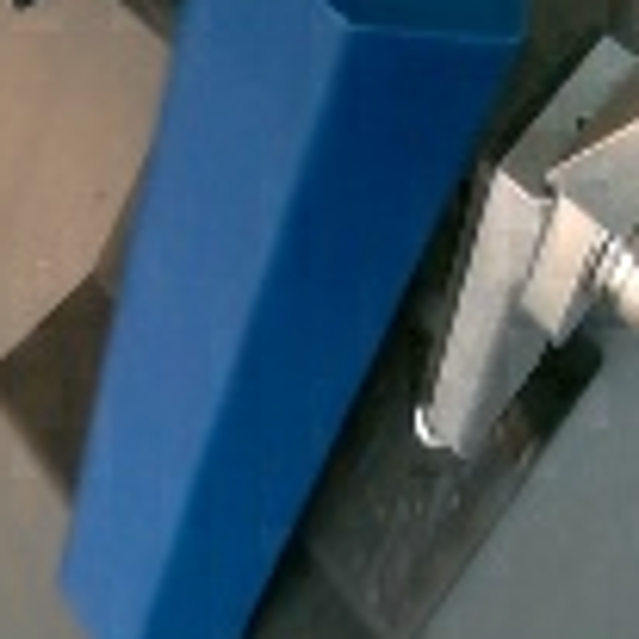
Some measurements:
<question>I need to know: is the spot at (183, 611) over 30 centimeters from the camera? Yes or no?</question>
<answer>no</answer>
<question>What depth would a depth sensor at the camera report for the spot at (505, 561)? Round it.</question>
<answer>25 centimeters</answer>
<question>Guess how far the spot at (89, 455) is from the lens. Round it.</question>
<answer>20 centimeters</answer>
